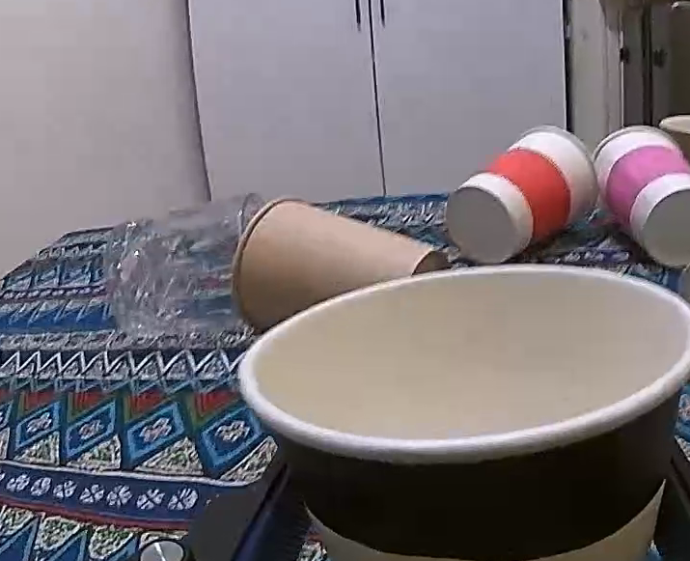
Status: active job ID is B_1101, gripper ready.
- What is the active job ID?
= The active job ID is B_1101.
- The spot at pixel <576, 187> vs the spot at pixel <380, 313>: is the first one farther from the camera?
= yes
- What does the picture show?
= Several cups, most of them lying on their sides, rest on a patterned cloth, with a large open cup close to the camera and pale cabinet doors behind.
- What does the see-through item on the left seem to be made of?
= Clear plastic
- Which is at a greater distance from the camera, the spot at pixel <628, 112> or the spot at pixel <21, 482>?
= spot at pixel <628, 112>
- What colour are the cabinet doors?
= White or pale grey
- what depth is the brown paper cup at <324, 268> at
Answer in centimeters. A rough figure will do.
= 26
